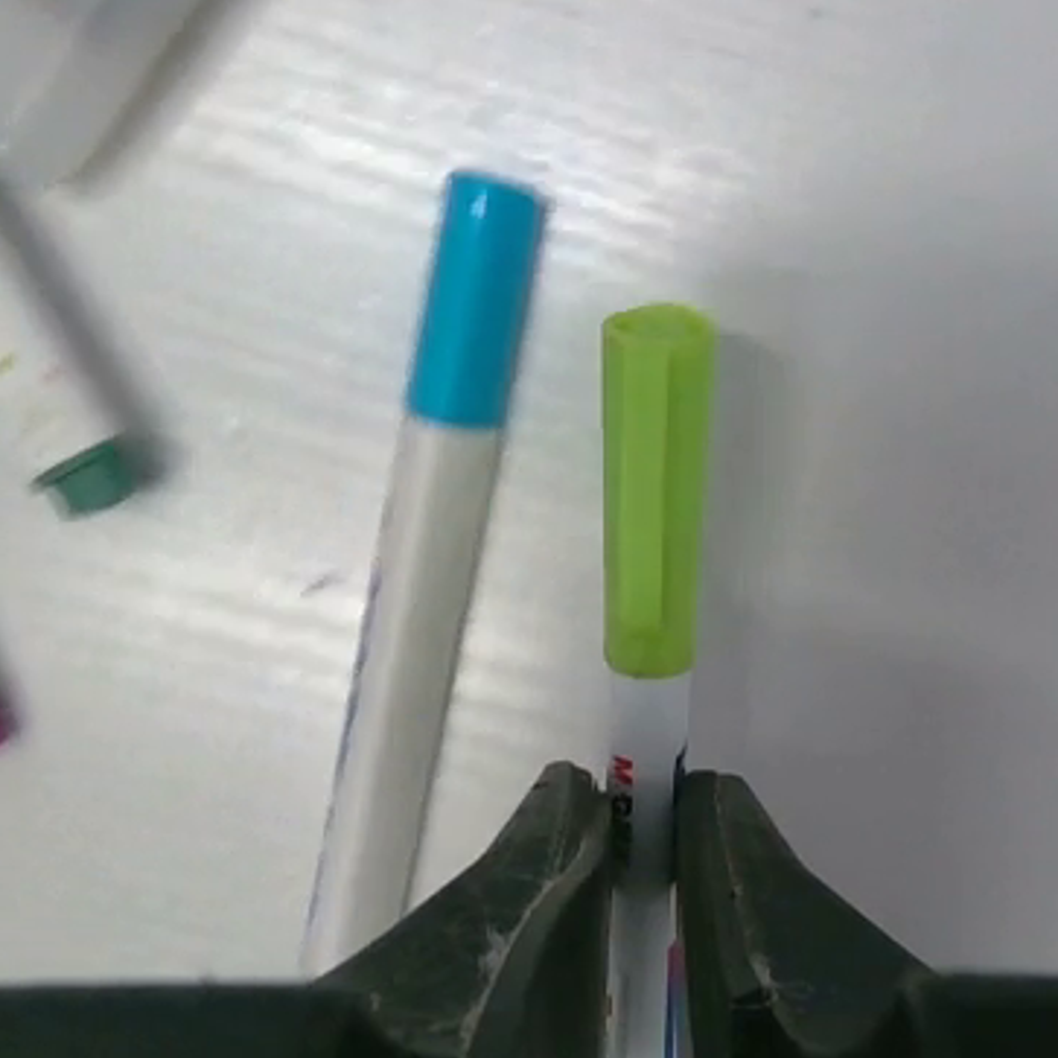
the lime green pen cap located at (x=657, y=348) width, estimated ... 1.1 centimetres
distance camera to the lime green pen cap located at (x=657, y=348) ... 12.1 centimetres
the lime green pen cap located at (x=657, y=348) measured length ... 4.2 centimetres
